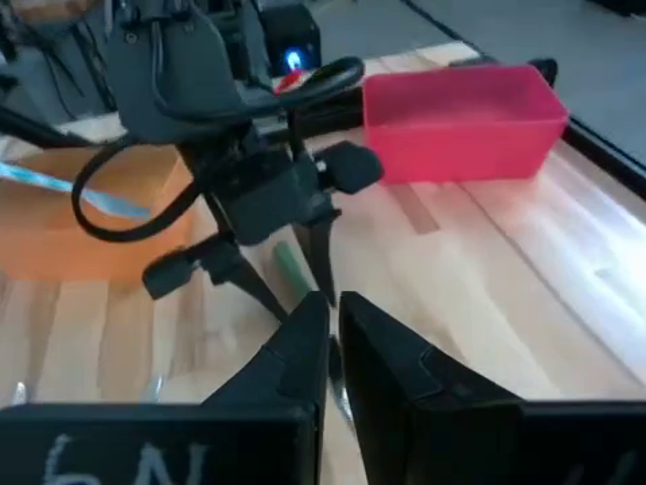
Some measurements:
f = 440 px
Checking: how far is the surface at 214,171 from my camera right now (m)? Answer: 0.260
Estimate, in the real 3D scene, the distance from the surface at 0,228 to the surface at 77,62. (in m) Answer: 1.379
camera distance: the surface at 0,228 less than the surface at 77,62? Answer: Yes
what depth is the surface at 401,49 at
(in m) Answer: 2.852
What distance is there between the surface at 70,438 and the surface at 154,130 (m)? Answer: 0.200
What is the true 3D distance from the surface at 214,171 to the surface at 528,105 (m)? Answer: 0.375
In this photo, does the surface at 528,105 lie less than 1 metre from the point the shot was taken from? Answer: Yes
